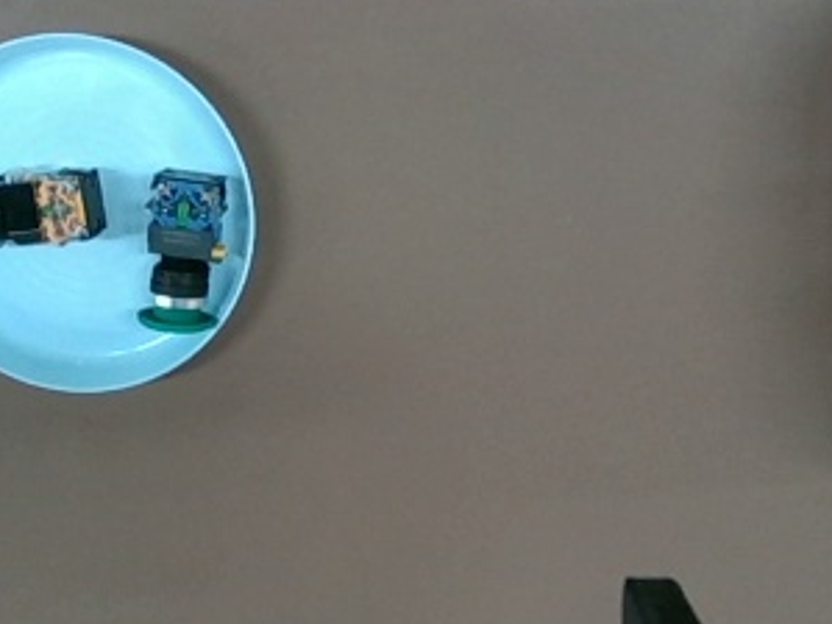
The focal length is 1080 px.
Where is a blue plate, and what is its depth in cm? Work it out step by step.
Location: (45, 310)
Opposite edges: (73, 34), (73, 391)
Span in pixels = 391 - 34 = 357 px
Physical span: about 18.4 cm
Distance from the camera = focal length * physical span / span in pixels = 1080 * 18.4 / 357 = 55.7 cm
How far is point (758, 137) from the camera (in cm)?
53.4
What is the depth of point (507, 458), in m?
0.572
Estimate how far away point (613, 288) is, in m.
0.552
